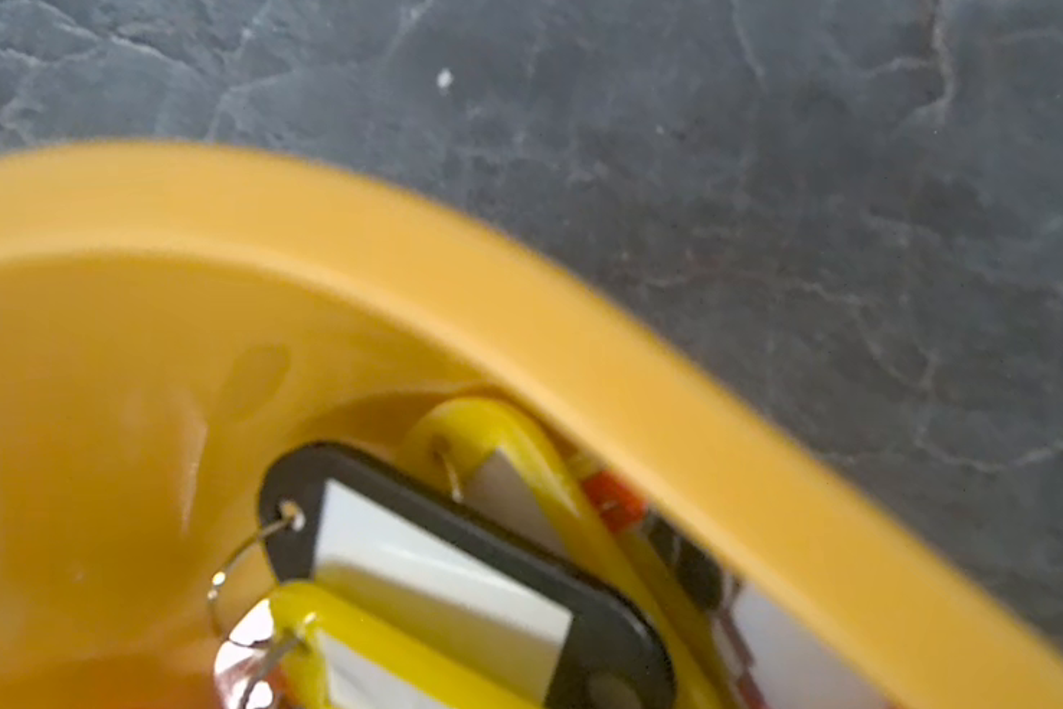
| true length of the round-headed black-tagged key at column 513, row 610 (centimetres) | 5 |
